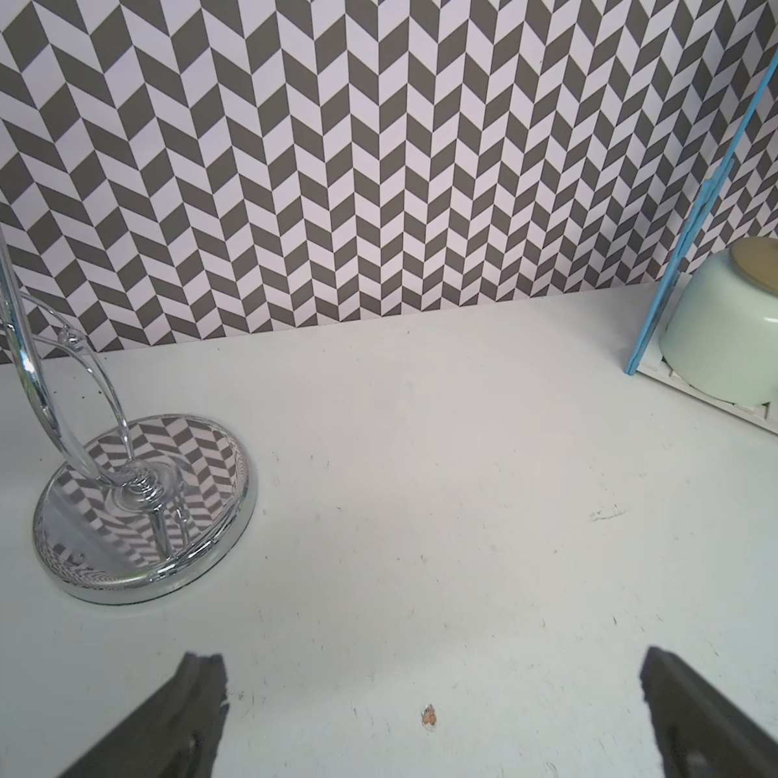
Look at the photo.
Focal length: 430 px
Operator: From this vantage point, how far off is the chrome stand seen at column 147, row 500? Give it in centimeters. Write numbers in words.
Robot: thirty-two centimetres
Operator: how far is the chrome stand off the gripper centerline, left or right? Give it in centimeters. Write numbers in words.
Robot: left: twenty centimetres
